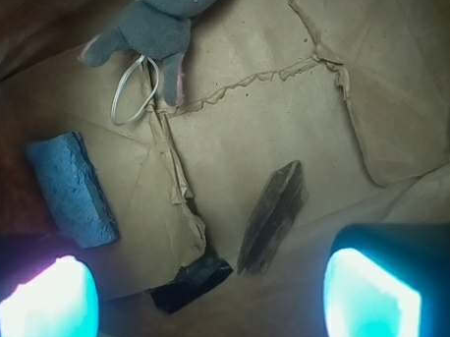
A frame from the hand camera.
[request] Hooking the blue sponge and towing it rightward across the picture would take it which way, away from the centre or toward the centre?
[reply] toward the centre
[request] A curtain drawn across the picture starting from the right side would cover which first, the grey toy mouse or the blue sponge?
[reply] the grey toy mouse
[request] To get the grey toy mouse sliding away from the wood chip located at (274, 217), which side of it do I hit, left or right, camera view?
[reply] right
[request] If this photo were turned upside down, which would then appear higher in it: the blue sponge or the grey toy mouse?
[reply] the blue sponge
